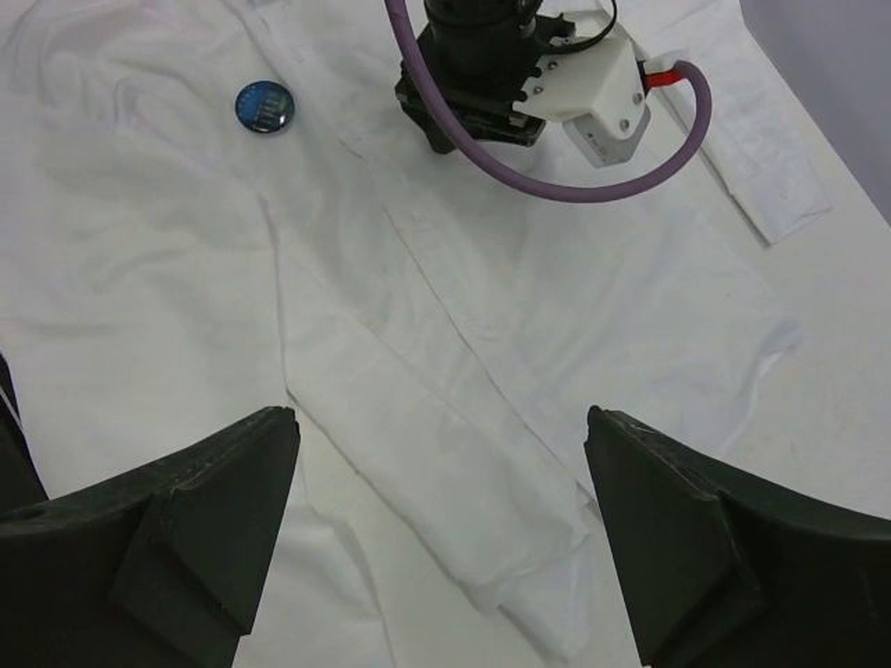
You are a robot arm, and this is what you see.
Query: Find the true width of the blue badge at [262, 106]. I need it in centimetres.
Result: roughly 4 cm
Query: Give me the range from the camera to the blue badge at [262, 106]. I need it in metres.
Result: roughly 0.41 m
